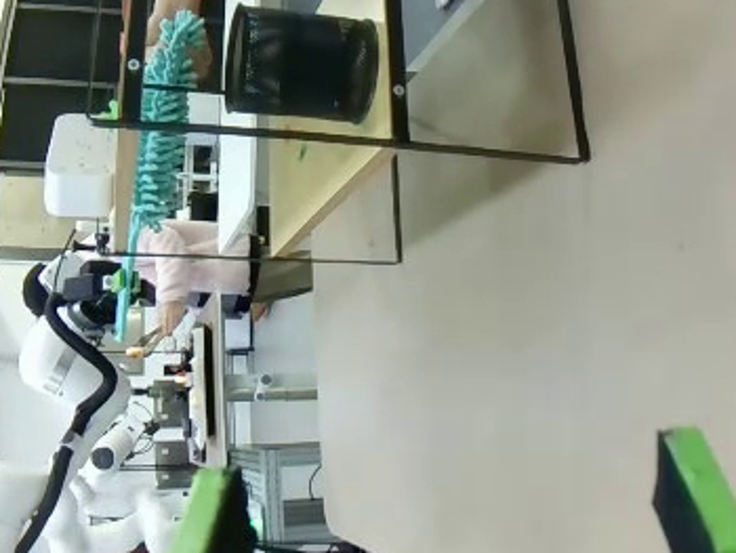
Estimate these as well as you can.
From where this photo was taken, how far away is the surface at (x=26, y=11)?

514.1 cm from the camera.

From where this photo was taken, how far away is the shelf at (x=305, y=192)?

72.0 cm from the camera.

From where this photo was taken, how far away is the surface at (x=398, y=253)?

93.2 cm from the camera.

From where this photo was taken, how far away is the surface at (x=438, y=484)?

81.2 cm from the camera.

From where this photo was taken, how far away is the surface at (x=726, y=463)?

41.2 cm from the camera.

From where this photo was taken, how far away is the surface at (x=606, y=444)?

53.1 cm from the camera.

Where along the depth axis is the surface at (x=476, y=295), counting from the camera?

About 73.6 cm from the camera.

How far from the camera would you say the surface at (x=446, y=211) is?

I'd estimate 80.0 cm.

